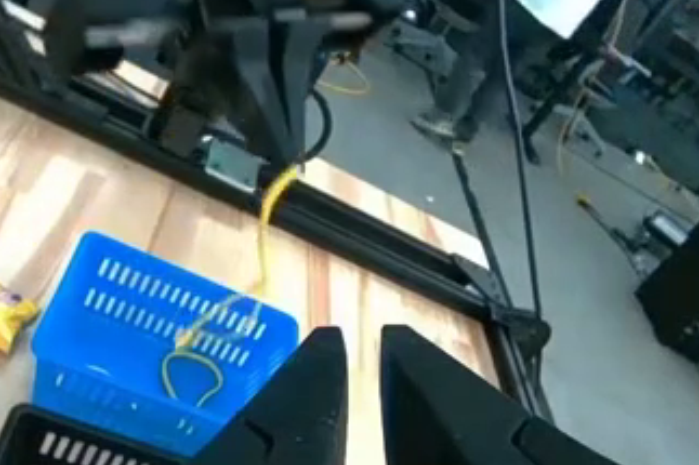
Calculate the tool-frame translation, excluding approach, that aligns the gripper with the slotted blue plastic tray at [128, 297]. 13.0 centimeters to the left / 13.9 centimeters down
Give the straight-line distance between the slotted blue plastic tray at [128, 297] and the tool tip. 37.7 centimeters
